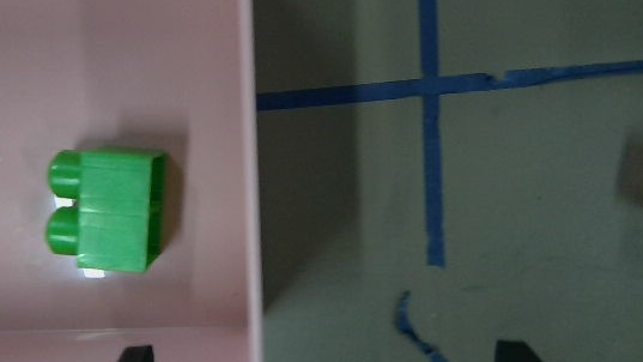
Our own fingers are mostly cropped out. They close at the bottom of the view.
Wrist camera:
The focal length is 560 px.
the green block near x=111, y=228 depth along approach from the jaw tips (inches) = 5.3
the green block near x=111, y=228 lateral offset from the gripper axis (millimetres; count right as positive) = -101
